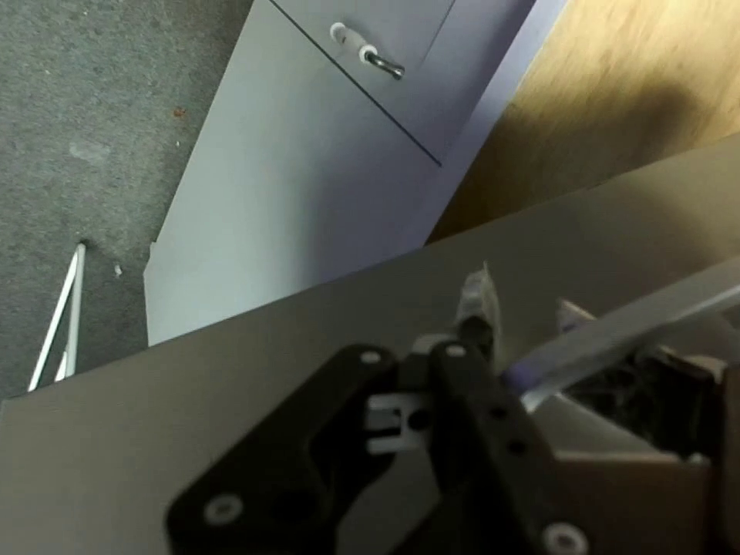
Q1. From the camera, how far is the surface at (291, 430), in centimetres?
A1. 9.8 centimetres

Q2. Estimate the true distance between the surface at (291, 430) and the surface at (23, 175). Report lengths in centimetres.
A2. 129.5 centimetres

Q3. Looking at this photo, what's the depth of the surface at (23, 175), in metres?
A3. 1.181 metres

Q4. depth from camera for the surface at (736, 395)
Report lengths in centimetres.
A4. 9.9 centimetres

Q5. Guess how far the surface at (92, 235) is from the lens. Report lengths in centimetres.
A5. 129.4 centimetres

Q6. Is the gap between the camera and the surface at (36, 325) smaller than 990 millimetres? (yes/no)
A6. no

